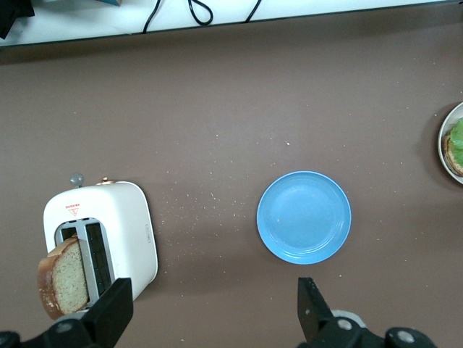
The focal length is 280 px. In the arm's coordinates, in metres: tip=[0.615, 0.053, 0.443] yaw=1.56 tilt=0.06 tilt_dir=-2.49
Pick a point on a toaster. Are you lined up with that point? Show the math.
Toaster: pixel (106, 213)
Spot straight below the gripper: (236, 196)
Offset right in the picture ≈ -0.210 m
Offset up in the picture ≈ -0.005 m
Picture right, in the arm's axes = (cos(yaw), sin(yaw)) = (cos(1.56), sin(1.56)) = (0.011, 1.000)
Picture up, in the arm's axes = (-sin(yaw), cos(yaw)) = (-1.000, 0.011)
Move = offset right · picture right + offset up · picture up = -0.210 · (0.011, 1.000) + (-0.005) · (-1.000, 0.011) = (0.003, -0.210) m
Target = tip + move = (0.615, 0.053) + (0.003, -0.210) = (0.618, -0.157) m
Distance to move = √(0.003² + (-0.210)²) = 0.210 m
Lined up (within 0.02 m)? 0.210 ≥ 0.02, so no
